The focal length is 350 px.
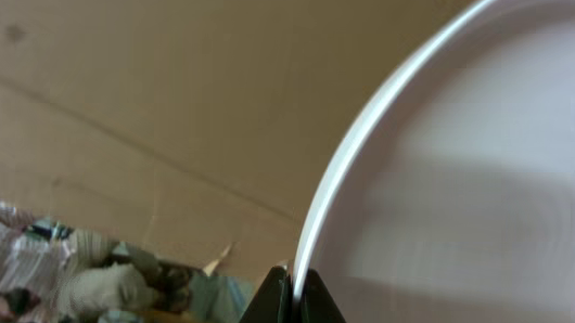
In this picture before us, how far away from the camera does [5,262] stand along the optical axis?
1315 millimetres

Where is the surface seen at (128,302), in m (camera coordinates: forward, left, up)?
(1.379, 0.620, -0.552)

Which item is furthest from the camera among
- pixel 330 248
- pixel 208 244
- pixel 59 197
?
pixel 208 244

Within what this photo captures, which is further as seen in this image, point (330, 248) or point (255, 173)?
point (255, 173)

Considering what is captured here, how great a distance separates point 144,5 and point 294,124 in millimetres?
191

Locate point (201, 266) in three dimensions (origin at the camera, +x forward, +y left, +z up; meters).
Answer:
(0.516, 0.125, -0.153)

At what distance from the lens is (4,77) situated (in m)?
0.31

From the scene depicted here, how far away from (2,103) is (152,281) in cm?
158.7

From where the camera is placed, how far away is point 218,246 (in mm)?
500

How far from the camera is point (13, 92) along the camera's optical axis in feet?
1.04

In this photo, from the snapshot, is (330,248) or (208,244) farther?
(208,244)

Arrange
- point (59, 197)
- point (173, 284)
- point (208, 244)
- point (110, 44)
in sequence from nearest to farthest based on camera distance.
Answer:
point (110, 44)
point (59, 197)
point (208, 244)
point (173, 284)

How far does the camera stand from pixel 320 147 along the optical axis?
43.9cm

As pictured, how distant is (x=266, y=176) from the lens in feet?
1.46

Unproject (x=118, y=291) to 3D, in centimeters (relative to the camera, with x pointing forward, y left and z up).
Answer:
(135.0, 64.3, -49.5)

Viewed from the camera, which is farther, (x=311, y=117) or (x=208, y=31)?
(x=311, y=117)

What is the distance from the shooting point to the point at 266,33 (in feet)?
1.11

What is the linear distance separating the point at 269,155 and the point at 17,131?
0.833 ft

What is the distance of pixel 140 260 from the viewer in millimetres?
1665

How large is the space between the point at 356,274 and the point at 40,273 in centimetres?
167.2

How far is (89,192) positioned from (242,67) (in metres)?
0.22

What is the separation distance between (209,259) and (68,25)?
1.125ft

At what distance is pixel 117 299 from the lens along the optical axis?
1.35m
